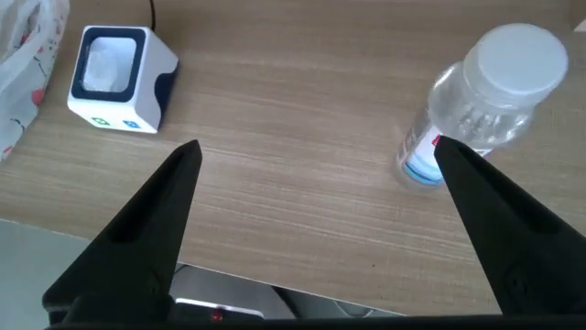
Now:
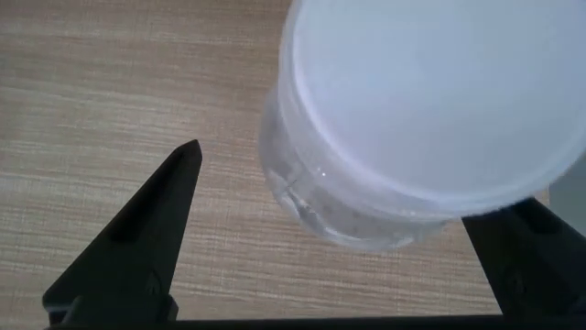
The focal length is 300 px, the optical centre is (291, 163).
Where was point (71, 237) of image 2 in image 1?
[242, 190]
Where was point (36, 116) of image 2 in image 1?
[222, 112]
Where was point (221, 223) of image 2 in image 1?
[343, 189]
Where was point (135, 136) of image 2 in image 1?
[285, 128]
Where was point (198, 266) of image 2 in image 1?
[326, 216]
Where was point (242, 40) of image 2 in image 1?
[360, 69]
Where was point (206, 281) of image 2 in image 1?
[331, 227]
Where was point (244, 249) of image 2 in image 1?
[358, 208]
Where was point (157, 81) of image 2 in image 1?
[301, 93]
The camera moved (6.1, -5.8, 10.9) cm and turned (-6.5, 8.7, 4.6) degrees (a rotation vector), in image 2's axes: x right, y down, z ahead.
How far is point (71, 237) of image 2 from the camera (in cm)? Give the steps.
Same point in image 1: (242, 190)
Lens distortion: small
Corrected for the turn = (242, 190) rotated by (6.5, -8.7, -4.6) degrees = (195, 162)
Shift in x = 195 - 71 = 124 px
Pixels from centre = 195 - 291 = -96 px
Depth = (focal length * move right - pixels from centre * move ahead) / shift = (300 * 6.1 - (-96) * 10.9) / 124 = (1830 - (-1046.4)) / 124 = 2876.4 / 124 = 23.2 cm
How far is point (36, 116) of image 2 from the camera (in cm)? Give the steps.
Same point in image 1: (222, 112)
Lens distortion: small
Corrected for the turn = (222, 112) rotated by (6.5, -8.7, -4.6) degrees = (164, 81)
Shift in x = 164 - 36 = 128 px
Pixels from centre = 164 - 291 = -127 px
Depth = (focal length * move right - pixels from centre * move ahead) / shift = (300 * 6.1 - (-127) * 10.9) / 128 = (1830 - (-1384.3)) / 128 = 3214.3 / 128 = 25.1 cm
